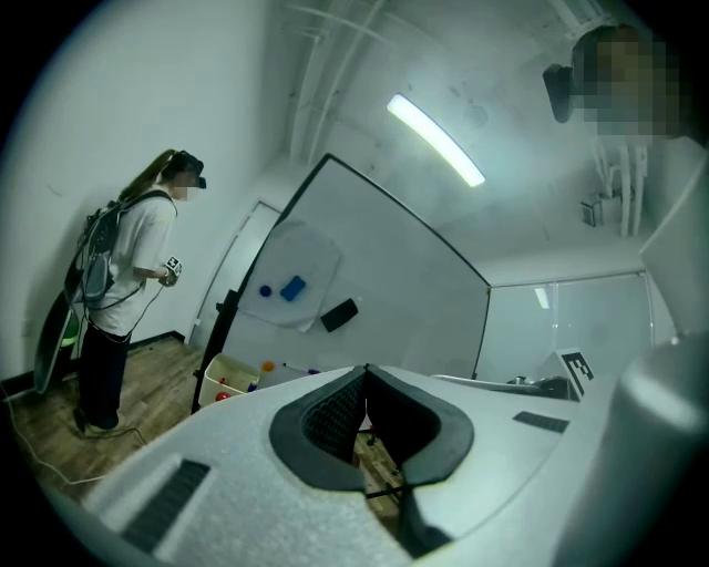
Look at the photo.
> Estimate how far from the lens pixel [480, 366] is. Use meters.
Maybe 1.727 meters.
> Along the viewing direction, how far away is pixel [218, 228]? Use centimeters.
Roughly 185.1 centimeters from the viewpoint.
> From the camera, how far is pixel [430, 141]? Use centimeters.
115.5 centimeters.
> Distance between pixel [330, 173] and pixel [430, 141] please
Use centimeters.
Straight line: 131.0 centimeters.
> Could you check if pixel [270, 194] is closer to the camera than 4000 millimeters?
Yes
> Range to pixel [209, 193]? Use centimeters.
Pixel [209, 193] sits about 134.1 centimeters away.
